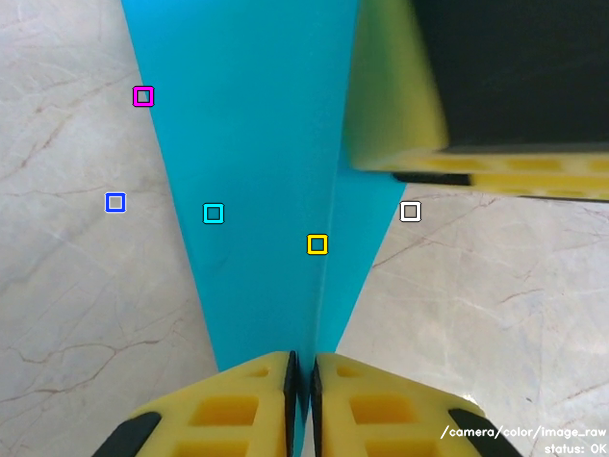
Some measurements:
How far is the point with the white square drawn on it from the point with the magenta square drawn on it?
100 millimetres
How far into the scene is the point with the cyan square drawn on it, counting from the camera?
120 millimetres
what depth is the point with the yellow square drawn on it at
123 millimetres
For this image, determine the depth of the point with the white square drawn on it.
135 millimetres
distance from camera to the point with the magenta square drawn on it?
125 millimetres
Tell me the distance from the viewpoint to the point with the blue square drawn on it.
116 millimetres
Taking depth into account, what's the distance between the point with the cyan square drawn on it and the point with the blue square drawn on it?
30 millimetres
